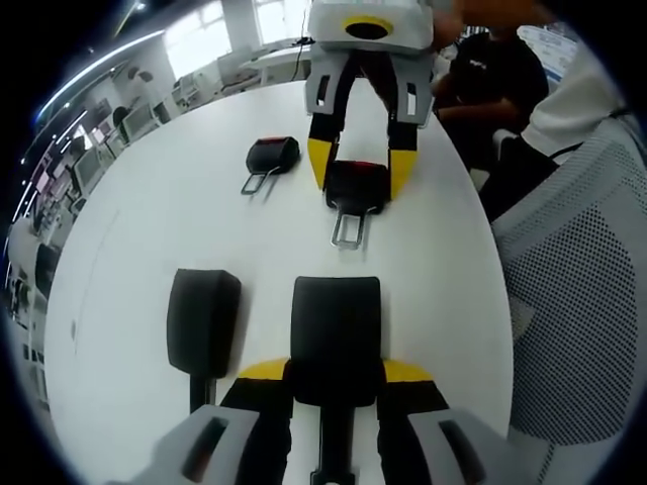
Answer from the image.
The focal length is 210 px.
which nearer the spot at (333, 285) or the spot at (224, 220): The spot at (333, 285).
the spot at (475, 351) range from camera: 0.114 m.
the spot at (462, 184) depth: 0.186 m.
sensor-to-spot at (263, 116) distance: 0.286 m.
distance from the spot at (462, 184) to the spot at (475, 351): 0.164 m.
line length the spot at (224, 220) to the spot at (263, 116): 0.227 m.
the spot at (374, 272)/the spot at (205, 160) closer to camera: The spot at (374, 272).
